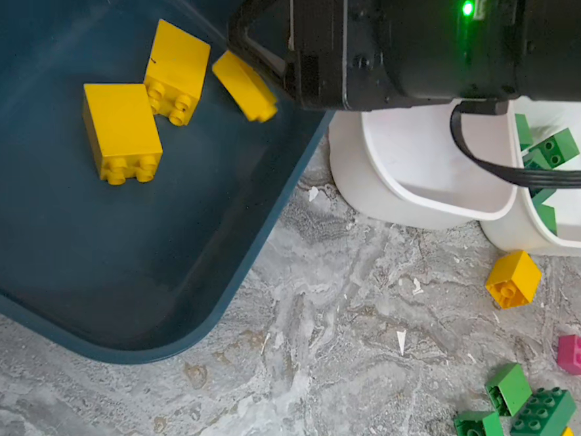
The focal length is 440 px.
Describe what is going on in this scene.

A black robotic device reaches in over a marble-patterned surface, with its tip close to some toy building blocks in a large tray. White containers sit on the right, one of them holding blocks, and more blocks lie loose on the surface.

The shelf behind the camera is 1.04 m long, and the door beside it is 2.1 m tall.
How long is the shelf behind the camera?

The shelf is 1.04 m long.

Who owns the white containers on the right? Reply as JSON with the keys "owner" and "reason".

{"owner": null, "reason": "The photo can't show who owns the containers."}

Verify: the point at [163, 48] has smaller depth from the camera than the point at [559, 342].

yep

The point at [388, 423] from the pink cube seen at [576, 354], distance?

10 in

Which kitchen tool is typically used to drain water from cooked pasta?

A colander

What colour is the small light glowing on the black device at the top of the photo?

Bright green

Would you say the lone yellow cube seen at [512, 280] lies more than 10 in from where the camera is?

yep

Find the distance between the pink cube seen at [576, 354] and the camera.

17 in

